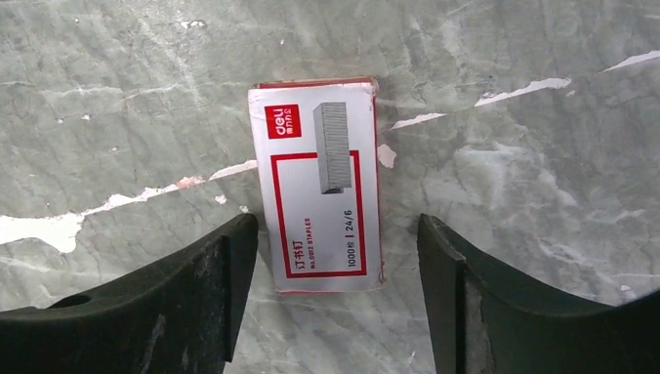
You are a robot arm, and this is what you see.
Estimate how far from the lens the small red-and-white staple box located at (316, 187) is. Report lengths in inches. 5.2
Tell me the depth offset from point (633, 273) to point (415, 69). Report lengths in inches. -0.8
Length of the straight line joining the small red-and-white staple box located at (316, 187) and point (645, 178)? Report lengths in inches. 4.5
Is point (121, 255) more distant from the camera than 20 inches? no
